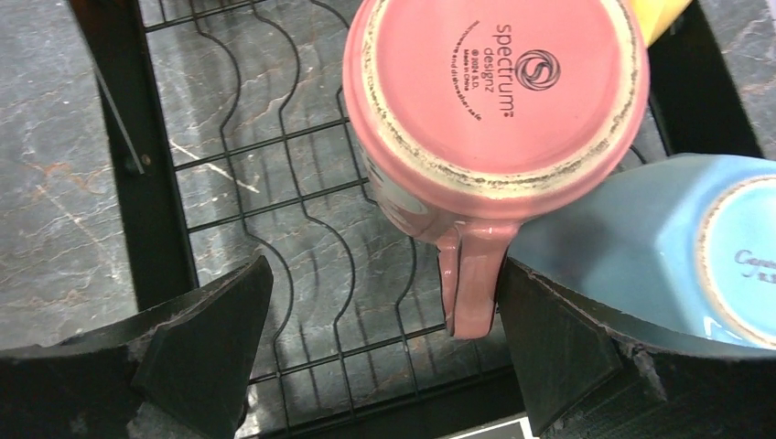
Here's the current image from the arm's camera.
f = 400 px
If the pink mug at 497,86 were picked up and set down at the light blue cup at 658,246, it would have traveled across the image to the right.
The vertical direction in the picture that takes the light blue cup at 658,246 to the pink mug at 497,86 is up.
